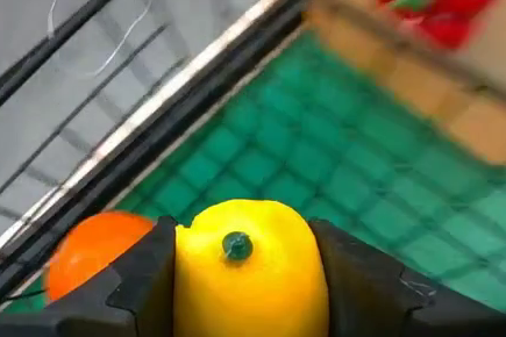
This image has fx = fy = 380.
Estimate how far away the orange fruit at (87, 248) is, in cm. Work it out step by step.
Actual size ≈ 5.4 cm
Endpoints: (43, 284), (131, 214)
Size in pixels = sqrt((131 - 43)^2 + (284 - 214)^2) = 112 px
Distance from the camera = focal length * actual size / size in pixels = 380 * 5.4 / 112 = 18.3 cm
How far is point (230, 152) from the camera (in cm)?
26.2
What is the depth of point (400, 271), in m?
0.072
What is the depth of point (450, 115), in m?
0.220
